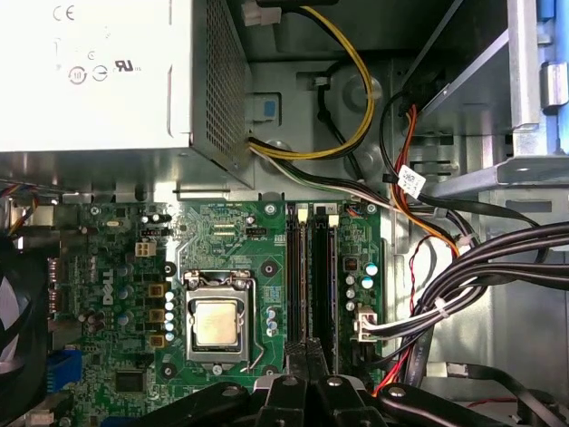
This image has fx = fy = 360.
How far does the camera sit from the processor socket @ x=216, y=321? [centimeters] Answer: 26 cm.
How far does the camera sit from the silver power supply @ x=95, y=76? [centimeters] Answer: 13 cm.
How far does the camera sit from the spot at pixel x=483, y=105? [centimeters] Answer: 20 cm.
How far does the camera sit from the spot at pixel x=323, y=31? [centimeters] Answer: 22 cm.
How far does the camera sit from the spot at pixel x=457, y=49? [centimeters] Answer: 17 cm.
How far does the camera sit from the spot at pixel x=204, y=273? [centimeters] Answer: 26 cm.
